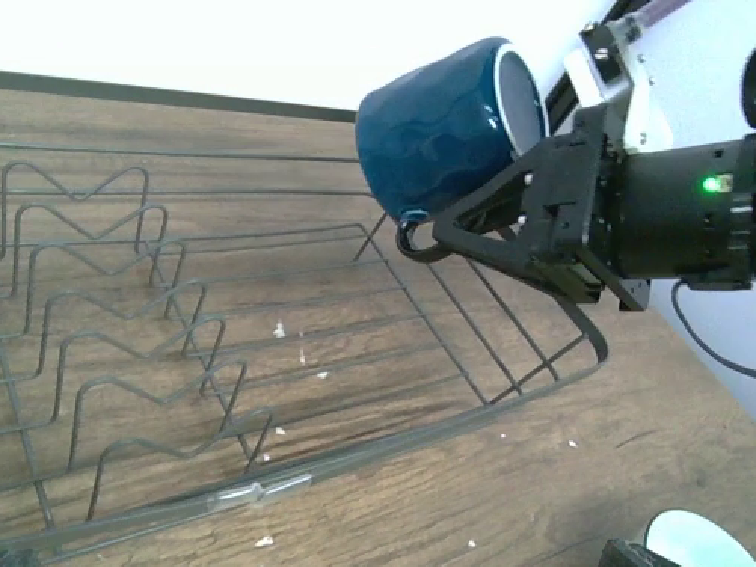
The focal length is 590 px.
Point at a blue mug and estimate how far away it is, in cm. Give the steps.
Location: (436, 131)
Endpoints: (364, 174), (534, 84)
Apparent size = √((534 − 364)² + (174 − 84)²) = 192 px
Real size ≈ 10.6 cm
Depth = focal length × real size ÷ apparent size = 590 × 10.6 ÷ 192 = 32.6 cm
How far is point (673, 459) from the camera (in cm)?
52.3
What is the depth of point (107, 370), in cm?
35.9
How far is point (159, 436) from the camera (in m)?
0.345
